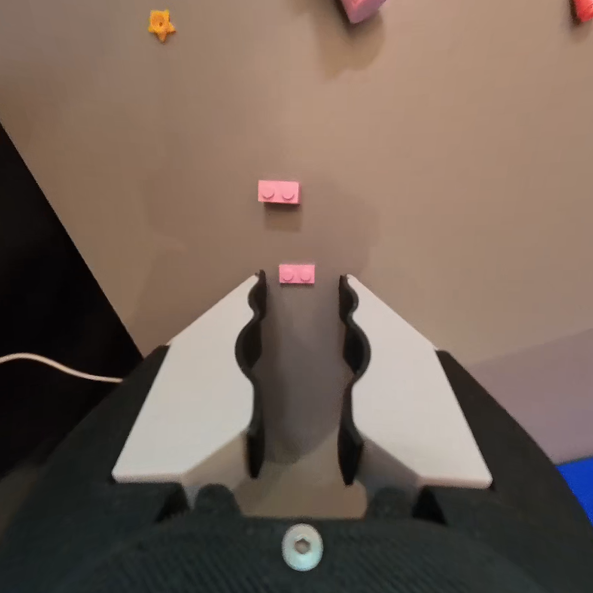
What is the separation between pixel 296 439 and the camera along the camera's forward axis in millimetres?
180

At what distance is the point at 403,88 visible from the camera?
0.138 meters

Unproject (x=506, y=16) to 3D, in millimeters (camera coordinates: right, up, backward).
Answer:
(77, 102, -129)

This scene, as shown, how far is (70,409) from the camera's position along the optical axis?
0.608 ft

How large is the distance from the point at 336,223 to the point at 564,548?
126mm

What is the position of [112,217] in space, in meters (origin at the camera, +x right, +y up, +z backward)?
(-0.084, 0.036, -0.161)

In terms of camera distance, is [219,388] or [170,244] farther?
[170,244]

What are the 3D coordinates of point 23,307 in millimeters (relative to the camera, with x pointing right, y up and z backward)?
(-117, -5, -151)

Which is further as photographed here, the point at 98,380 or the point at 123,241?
the point at 98,380

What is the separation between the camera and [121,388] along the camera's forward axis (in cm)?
8.1

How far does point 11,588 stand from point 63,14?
0.614ft

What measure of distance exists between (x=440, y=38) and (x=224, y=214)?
10.8 cm

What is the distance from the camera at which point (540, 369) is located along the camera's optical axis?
6.24 inches

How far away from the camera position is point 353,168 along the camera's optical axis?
147mm

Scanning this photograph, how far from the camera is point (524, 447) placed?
6.6 cm

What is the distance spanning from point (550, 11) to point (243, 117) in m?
0.119

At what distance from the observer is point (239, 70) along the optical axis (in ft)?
0.466

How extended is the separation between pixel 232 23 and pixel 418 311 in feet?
0.459

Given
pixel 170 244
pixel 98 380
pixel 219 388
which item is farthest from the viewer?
pixel 98 380

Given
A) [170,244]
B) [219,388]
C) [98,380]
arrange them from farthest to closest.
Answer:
[98,380] > [170,244] > [219,388]

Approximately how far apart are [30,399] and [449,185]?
0.212 m

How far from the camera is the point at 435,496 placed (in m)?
0.059
